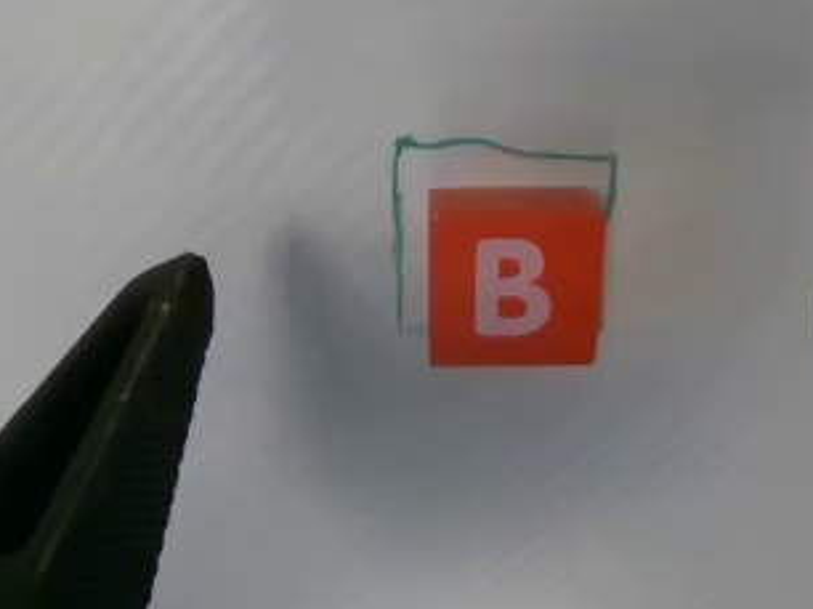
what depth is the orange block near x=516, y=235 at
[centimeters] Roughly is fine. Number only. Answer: 14
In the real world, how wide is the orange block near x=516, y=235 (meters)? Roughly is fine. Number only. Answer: 0.03
